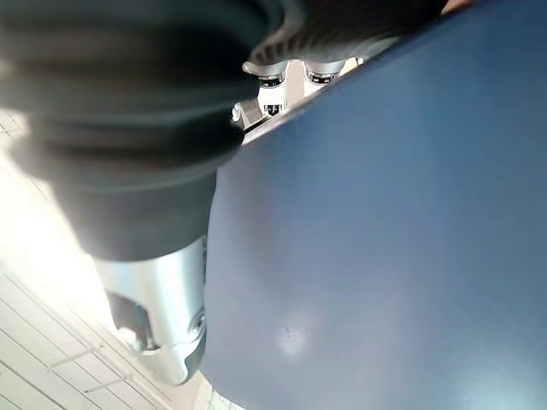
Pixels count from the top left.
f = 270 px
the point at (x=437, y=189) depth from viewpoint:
0.066 metres
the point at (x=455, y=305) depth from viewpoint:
0.077 metres
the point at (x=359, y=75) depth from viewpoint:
0.064 metres
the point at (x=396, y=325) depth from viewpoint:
0.095 metres
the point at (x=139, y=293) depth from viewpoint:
0.077 metres
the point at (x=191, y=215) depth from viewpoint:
0.072 metres
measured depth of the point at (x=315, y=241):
0.094 metres
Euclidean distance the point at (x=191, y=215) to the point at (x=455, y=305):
0.078 metres
